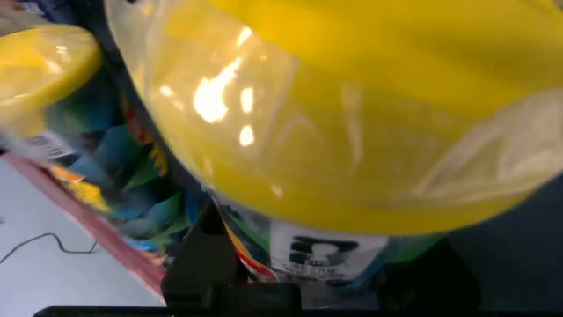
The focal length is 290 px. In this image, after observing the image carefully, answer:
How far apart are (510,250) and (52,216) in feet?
5.697

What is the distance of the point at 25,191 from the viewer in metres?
1.494

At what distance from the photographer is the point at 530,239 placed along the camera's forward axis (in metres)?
0.245

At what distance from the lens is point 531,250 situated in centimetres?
23.9

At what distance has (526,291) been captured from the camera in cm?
22.1

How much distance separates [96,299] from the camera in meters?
1.145

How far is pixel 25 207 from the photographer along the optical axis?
144.0 centimetres

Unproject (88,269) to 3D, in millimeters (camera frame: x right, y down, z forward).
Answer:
(-809, 476, 1226)

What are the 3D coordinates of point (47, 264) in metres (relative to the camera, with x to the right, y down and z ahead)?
(-1.015, 0.467, 1.265)

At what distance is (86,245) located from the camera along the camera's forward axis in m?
1.283

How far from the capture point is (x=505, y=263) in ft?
0.768

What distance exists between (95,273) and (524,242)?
1438 millimetres

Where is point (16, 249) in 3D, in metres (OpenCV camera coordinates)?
(-1.200, 0.419, 1.324)

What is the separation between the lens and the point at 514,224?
0.254 meters

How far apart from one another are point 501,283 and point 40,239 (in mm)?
1714

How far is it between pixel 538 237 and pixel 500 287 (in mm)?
63
